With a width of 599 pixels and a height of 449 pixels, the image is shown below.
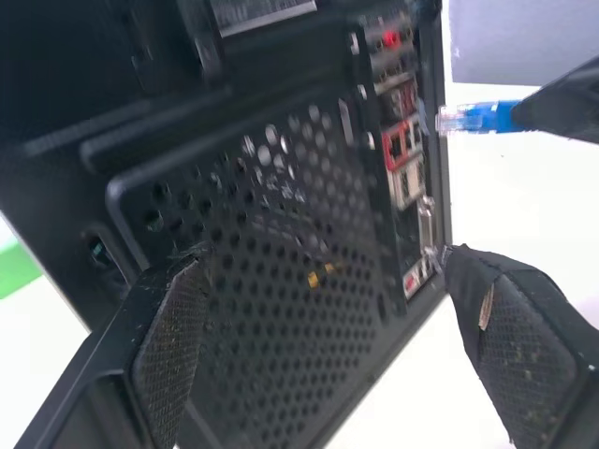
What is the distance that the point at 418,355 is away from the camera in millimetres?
236

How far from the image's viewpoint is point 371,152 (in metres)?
0.163

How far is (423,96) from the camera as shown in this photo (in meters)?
0.182

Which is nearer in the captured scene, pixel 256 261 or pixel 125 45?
pixel 125 45

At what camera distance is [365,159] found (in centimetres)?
16.2

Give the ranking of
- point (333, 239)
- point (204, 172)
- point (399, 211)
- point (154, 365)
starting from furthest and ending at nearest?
point (399, 211) → point (333, 239) → point (204, 172) → point (154, 365)

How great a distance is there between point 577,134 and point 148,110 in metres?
0.125

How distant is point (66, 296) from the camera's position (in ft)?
0.306

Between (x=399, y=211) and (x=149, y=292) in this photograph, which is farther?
(x=399, y=211)

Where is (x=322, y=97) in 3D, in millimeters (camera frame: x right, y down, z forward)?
(9, -48, 137)

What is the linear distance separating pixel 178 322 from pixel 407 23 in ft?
0.516

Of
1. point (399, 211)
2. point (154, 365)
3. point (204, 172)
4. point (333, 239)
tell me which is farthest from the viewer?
point (399, 211)

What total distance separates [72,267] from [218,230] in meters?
0.042

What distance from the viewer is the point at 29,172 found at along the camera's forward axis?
8.3 cm

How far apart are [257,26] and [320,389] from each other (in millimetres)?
158

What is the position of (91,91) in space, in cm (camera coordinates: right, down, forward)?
(-5.0, -3.2, 8.8)

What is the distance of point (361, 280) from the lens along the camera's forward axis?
18.4 centimetres

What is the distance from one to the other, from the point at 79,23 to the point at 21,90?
0.065 feet

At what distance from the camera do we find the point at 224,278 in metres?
0.124

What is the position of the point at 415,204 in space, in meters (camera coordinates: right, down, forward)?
(0.064, -0.012, 0.203)

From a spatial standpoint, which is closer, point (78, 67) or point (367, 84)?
point (78, 67)

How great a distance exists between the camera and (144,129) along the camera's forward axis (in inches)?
3.84

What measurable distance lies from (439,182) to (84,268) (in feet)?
0.602
